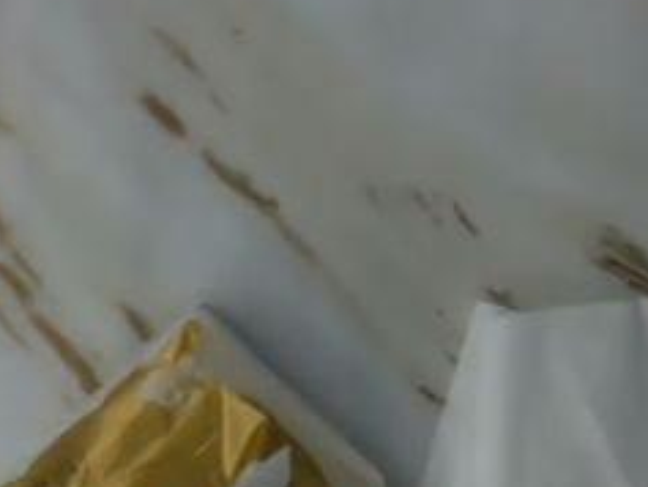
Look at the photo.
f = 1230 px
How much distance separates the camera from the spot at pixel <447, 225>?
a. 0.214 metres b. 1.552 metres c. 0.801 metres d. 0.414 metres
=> d.
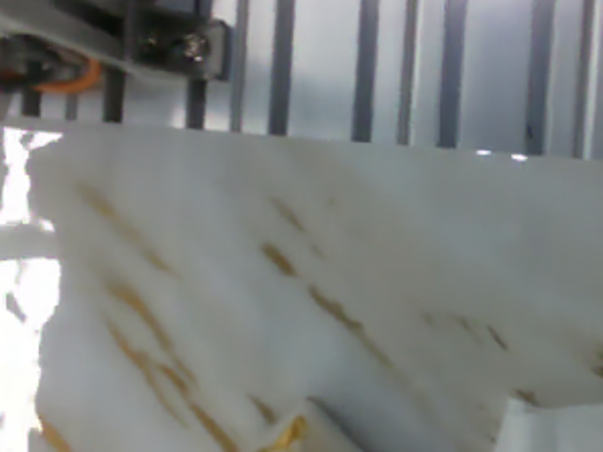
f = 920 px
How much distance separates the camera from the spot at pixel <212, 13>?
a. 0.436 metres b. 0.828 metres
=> a.
